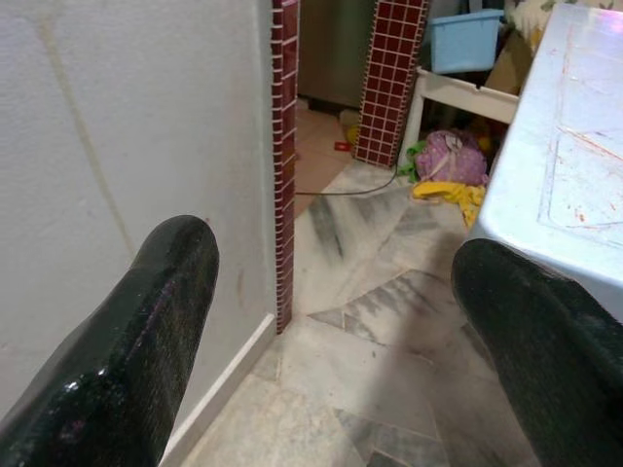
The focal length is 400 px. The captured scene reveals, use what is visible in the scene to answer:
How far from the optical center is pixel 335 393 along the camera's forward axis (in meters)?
0.901

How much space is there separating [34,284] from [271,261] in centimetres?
49.1

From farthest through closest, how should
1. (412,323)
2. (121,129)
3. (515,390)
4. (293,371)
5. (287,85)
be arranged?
(412,323) > (293,371) > (287,85) > (121,129) > (515,390)

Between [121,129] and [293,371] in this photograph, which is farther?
[293,371]

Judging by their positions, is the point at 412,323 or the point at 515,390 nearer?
the point at 515,390

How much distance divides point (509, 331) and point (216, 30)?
501 mm

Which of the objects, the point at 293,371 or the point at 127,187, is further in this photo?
the point at 293,371

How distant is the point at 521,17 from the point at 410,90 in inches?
15.65

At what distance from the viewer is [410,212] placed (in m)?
1.404

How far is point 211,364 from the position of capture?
77.2 centimetres

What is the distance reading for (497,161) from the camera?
11.28 inches

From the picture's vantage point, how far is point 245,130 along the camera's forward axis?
0.603m

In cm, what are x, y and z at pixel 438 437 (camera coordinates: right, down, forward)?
(26.2, 43.2, 84.3)

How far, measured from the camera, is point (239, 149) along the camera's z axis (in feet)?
1.982

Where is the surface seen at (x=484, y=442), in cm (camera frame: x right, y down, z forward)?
(36.0, 44.3, 84.3)

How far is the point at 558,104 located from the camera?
0.372 metres

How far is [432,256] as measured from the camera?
4.089 ft

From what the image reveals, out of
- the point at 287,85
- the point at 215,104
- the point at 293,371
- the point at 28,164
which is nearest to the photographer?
the point at 28,164

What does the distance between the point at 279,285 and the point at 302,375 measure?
8.87 inches

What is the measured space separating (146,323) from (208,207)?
54.3 cm

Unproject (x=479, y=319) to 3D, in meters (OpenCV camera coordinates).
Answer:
(0.039, 0.020, 0.094)

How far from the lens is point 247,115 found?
591 millimetres

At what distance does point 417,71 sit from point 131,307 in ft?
4.979
